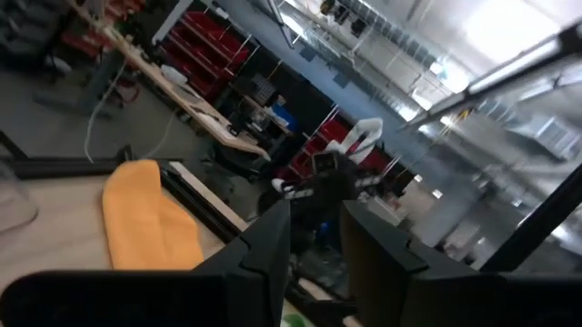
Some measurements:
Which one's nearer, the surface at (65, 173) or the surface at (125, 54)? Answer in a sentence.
Between the surface at (65, 173) and the surface at (125, 54), the one closer to the camera is the surface at (65, 173).
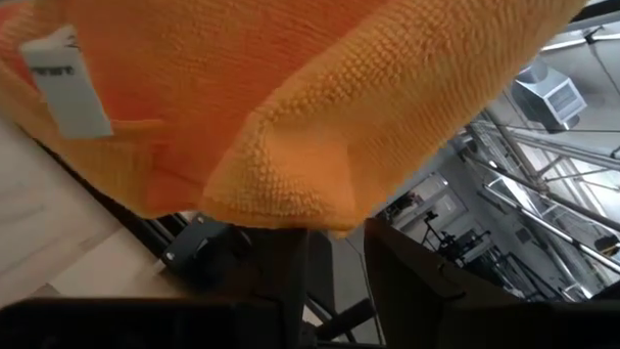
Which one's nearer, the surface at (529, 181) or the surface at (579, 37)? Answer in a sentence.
Between the surface at (529, 181) and the surface at (579, 37), the one closer to the camera is the surface at (579, 37).
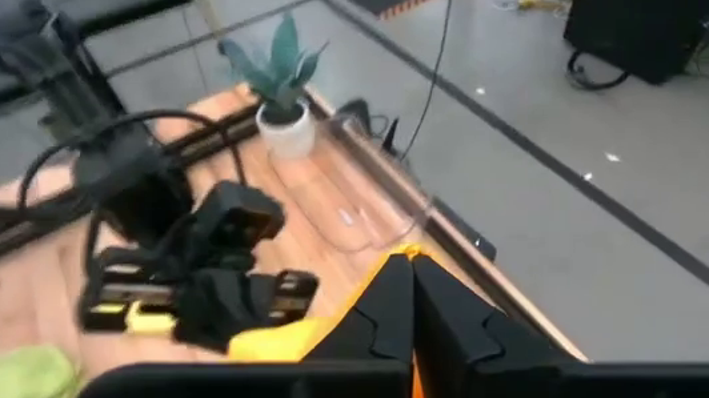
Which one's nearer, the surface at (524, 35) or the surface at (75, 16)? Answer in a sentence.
Between the surface at (524, 35) and the surface at (75, 16), the one closer to the camera is the surface at (75, 16).
